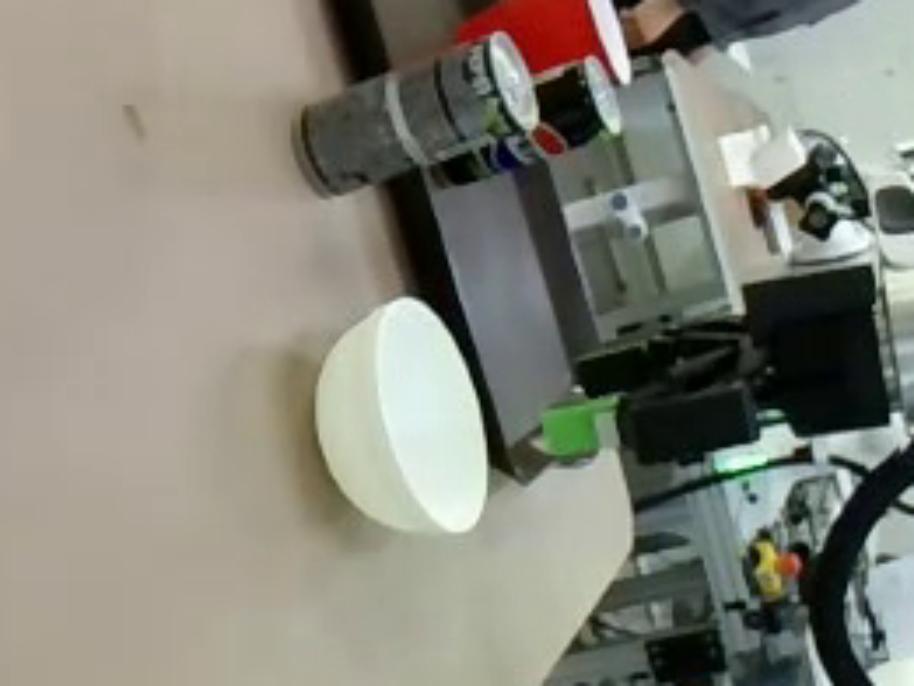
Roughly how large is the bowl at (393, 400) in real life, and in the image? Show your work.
True size ~ 10.5 cm
Opposite edges: (364, 318), (436, 534)
Size in pixels = sqrt((436 - 364)**2 + (534 - 318)**2) = 228 px
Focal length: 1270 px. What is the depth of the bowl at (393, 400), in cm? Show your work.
Depth = focal length * true size / size in pixels = 1270 * 10.5 / 228 = 58.5 cm
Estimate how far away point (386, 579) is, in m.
0.66
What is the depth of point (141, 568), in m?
0.47
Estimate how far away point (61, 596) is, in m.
0.42
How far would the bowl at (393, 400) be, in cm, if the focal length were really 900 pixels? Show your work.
Depth = focal length * true size / size in pixels = 900 * 10.5 / 228 = 41.4 cm
